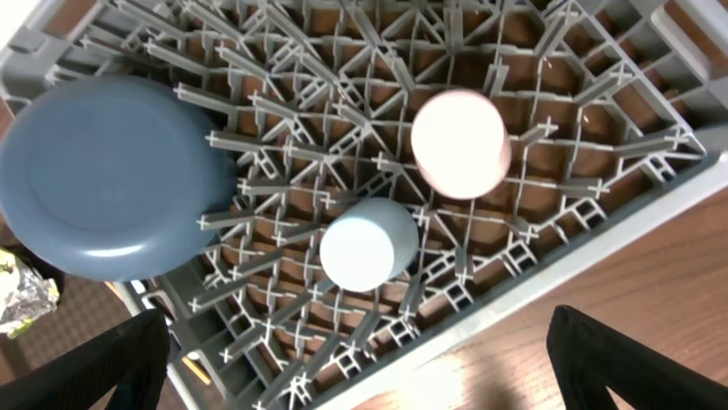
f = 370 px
**The pink cup or the blue plate at pixel x=108, y=177: which is farther from the fingertips of the gripper?
(A) the pink cup
(B) the blue plate**
B

**In the photo, compared with the pink cup, is the dishwasher rack at pixel x=546, y=228 down or up?
(A) up
(B) down**
B

**Using the dishwasher rack at pixel x=546, y=228 as the anchor, say whether the blue plate at pixel x=108, y=177 is right or left of it in the image.
(A) left
(B) right**
A

